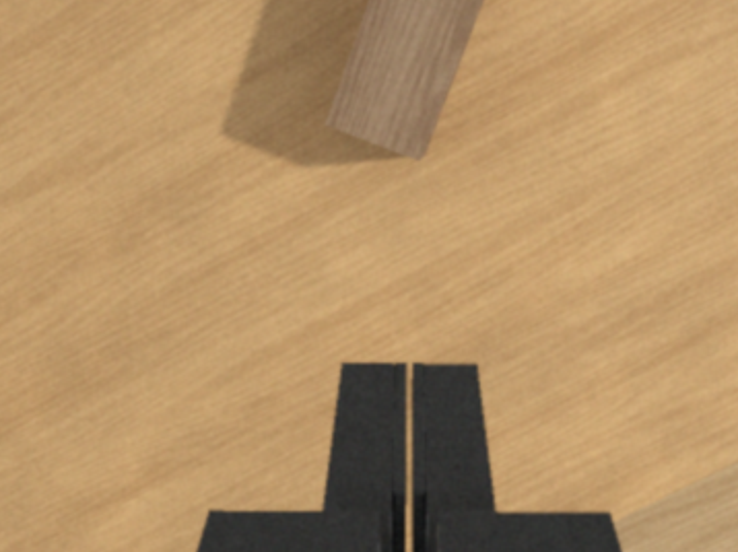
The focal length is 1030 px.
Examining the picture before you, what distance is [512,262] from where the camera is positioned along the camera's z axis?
48.8 cm

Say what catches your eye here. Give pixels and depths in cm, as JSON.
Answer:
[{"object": "block", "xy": [419, 21], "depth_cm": 41.9}]

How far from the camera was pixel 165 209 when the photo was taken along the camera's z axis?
0.50 meters

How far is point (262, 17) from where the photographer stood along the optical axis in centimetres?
48.1

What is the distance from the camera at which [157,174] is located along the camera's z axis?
0.50 metres

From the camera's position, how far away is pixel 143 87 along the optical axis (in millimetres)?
491

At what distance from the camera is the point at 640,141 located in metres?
0.47

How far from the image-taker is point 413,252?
0.49m

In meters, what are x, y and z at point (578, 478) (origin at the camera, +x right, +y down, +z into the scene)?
(0.103, 0.100, 0.502)

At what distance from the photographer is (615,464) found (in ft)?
1.64

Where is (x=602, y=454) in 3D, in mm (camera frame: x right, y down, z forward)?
(115, 88, 499)
